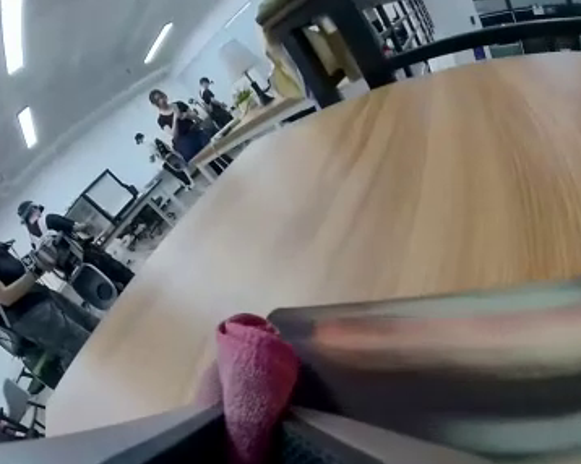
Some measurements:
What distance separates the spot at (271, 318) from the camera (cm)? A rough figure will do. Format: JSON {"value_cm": 16}
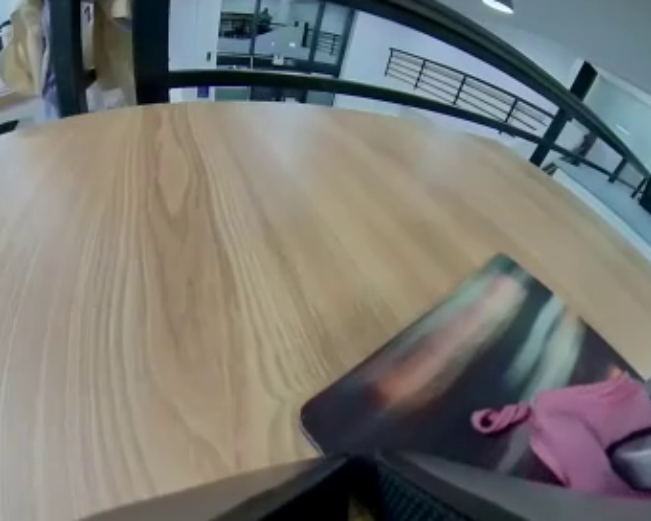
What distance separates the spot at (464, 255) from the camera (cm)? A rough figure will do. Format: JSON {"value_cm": 22}
